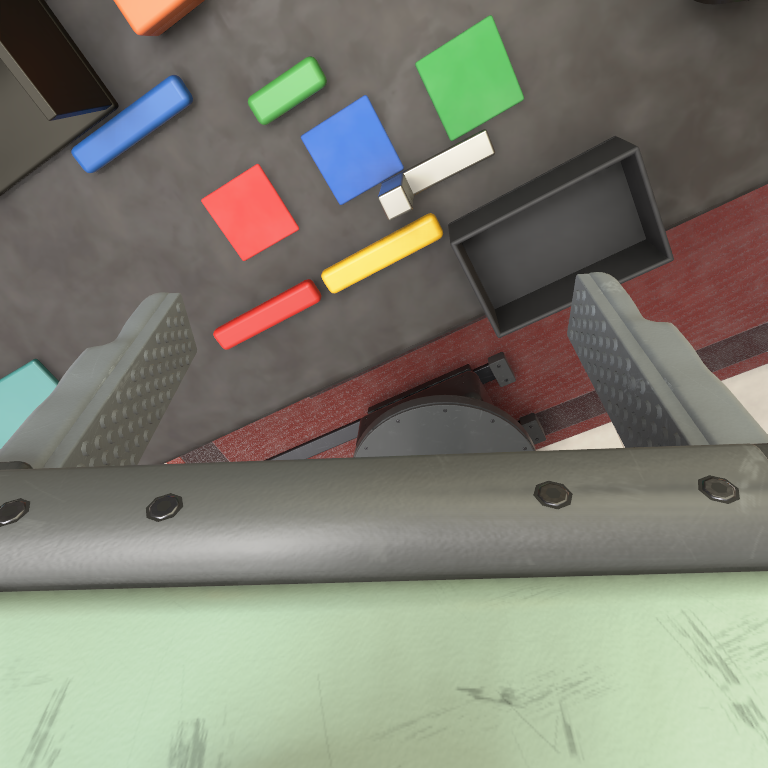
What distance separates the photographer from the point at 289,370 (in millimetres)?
544

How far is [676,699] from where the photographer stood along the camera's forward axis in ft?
0.16

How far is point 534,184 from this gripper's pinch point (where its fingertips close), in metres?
0.31

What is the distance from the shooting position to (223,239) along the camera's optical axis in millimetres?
480

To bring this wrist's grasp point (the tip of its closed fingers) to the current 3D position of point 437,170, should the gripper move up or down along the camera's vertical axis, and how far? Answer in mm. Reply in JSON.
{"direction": "up", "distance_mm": 146}

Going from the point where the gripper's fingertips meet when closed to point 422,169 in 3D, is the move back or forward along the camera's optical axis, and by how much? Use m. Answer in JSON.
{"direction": "forward", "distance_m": 0.271}

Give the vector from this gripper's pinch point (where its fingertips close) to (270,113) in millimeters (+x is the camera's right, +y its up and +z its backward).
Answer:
(-82, 180, -250)

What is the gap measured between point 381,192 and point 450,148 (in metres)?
0.07

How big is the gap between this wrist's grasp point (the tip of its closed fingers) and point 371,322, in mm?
351

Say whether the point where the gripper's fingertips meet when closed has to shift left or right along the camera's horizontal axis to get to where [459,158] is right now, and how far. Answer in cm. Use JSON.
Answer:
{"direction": "right", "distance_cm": 6.0}

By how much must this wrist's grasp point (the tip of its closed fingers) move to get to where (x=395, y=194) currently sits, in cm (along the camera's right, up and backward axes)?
(1.0, 11.6, -23.9)

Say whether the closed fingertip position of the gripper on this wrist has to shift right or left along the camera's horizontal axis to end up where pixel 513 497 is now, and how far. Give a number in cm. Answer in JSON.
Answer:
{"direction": "right", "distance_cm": 1.8}

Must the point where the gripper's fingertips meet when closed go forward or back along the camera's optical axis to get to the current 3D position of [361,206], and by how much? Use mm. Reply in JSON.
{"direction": "forward", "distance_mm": 295}

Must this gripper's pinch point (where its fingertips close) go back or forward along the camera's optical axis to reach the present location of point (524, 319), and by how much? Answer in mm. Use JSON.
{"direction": "forward", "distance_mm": 286}

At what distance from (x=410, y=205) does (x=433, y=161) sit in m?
0.05

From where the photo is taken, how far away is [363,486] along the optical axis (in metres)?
0.07

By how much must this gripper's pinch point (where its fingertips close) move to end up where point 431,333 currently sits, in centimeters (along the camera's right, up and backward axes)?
(4.6, 2.6, -35.2)

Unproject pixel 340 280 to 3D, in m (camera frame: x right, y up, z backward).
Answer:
(-0.037, 0.089, -0.477)

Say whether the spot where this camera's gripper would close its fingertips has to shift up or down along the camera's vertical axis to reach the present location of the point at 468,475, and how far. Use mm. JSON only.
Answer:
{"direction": "down", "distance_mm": 33}
